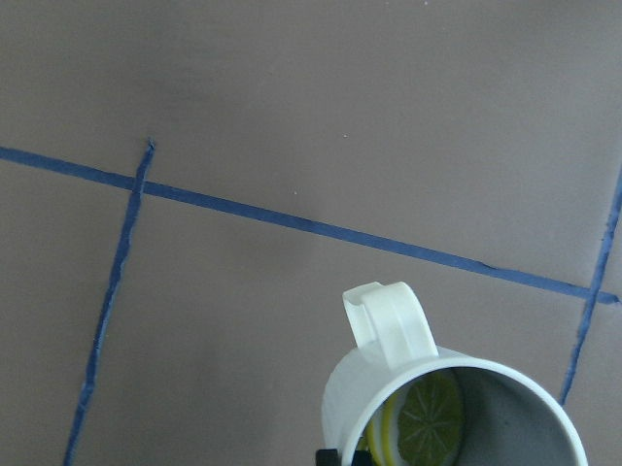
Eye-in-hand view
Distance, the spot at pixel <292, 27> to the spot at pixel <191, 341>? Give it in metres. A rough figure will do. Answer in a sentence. The Euclidean distance from the spot at pixel <292, 27> to the spot at pixel <191, 341> measures 0.26 m.
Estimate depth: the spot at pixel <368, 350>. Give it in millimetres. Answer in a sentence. In this image, the depth of the spot at pixel <368, 350> is roughly 176 mm.
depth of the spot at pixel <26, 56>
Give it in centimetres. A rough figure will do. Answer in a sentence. The camera sees the spot at pixel <26, 56> at a depth of 33 cm.
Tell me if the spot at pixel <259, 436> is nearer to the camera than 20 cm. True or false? false
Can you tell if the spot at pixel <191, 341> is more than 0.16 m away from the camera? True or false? true
